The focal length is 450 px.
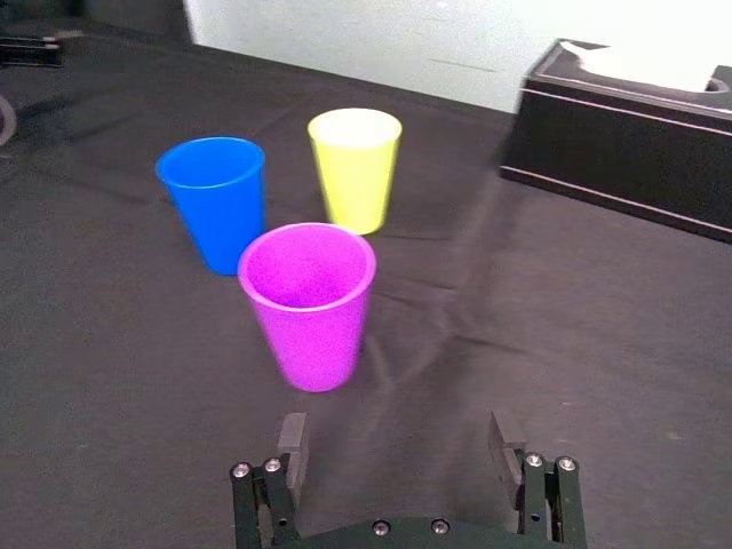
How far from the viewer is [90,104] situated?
534 millimetres

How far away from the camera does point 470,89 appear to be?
2.622 feet

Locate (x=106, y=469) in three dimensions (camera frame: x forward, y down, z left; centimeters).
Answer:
(22.8, 9.6, 13.5)

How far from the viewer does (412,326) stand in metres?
0.299

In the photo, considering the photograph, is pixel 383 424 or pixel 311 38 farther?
pixel 311 38

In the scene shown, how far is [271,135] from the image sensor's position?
0.487 m

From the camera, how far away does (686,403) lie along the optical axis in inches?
10.26

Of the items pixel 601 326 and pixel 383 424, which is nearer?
pixel 383 424

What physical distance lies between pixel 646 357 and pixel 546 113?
8.34 inches

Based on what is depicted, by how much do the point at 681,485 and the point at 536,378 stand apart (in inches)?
3.38

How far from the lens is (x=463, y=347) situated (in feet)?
0.942

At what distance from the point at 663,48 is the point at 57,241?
20.04 inches

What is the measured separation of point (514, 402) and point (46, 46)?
46.1 cm

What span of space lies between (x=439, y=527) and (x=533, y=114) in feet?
1.163

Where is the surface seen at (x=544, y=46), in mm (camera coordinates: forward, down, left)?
(700, -369, -273)

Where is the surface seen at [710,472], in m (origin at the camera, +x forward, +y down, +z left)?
(0.232, 0.100, -0.177)

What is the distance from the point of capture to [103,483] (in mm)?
223

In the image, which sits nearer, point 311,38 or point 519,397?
point 519,397

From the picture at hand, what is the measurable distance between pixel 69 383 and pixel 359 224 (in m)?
0.219

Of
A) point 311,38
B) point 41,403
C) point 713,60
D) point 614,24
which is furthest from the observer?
point 311,38

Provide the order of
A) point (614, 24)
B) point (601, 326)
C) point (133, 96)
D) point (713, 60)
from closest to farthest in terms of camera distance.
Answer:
point (601, 326), point (713, 60), point (133, 96), point (614, 24)

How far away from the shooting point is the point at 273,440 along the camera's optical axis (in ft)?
0.790

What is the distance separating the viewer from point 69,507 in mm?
215
